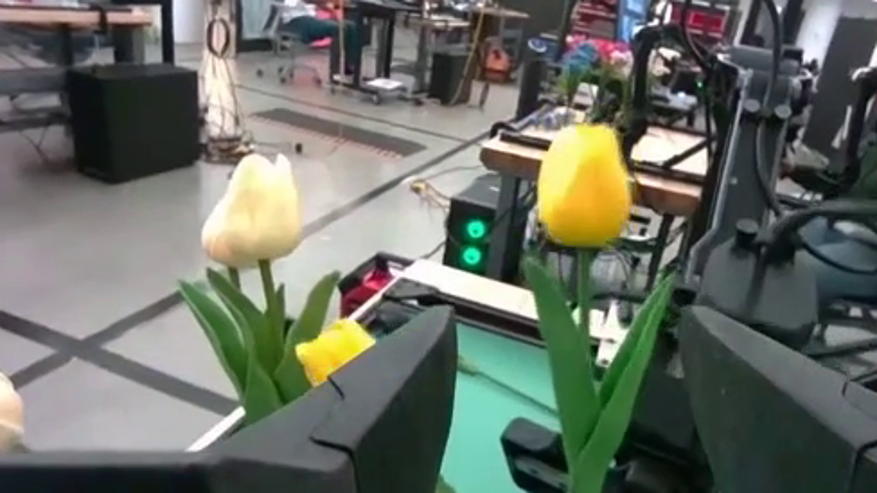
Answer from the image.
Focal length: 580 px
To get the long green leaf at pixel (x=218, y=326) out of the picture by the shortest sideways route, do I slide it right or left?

left

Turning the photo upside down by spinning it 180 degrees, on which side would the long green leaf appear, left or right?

right

